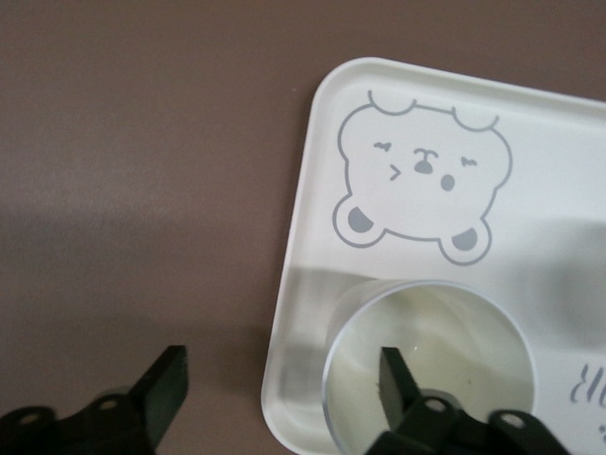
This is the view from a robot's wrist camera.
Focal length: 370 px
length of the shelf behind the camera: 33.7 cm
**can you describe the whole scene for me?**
a white tray with rounded corners lies on a plain brown surface, with a grey outline of a bear's face printed upside down on it. a white cup stands on the tray near the bottom of the view, and two black gripper fingers come in from the bottom edge.

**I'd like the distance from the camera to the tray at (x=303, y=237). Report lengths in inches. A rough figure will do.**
8 inches

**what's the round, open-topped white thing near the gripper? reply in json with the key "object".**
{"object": "cup"}

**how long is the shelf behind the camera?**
33.7 cm

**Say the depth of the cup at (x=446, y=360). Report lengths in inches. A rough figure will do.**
7 inches

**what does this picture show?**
a robot gripper's black fingers reach over a white cup that sits on a white tray with a cartoon bear drawn on it.

